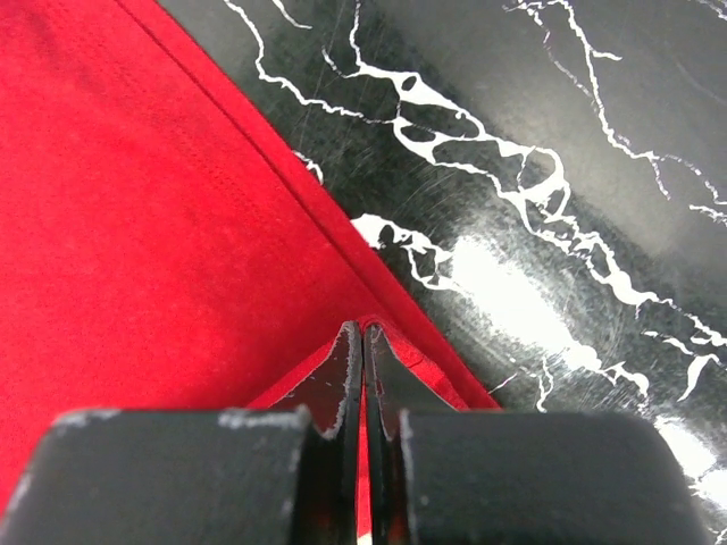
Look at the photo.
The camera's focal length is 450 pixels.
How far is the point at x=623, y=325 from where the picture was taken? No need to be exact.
190 millimeters
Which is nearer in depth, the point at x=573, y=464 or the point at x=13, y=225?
the point at x=573, y=464
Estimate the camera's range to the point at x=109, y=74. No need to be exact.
188 millimeters
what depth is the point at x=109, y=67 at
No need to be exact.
188 millimeters
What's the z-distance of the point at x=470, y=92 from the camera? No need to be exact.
176 millimeters
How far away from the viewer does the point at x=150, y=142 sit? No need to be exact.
193 millimeters
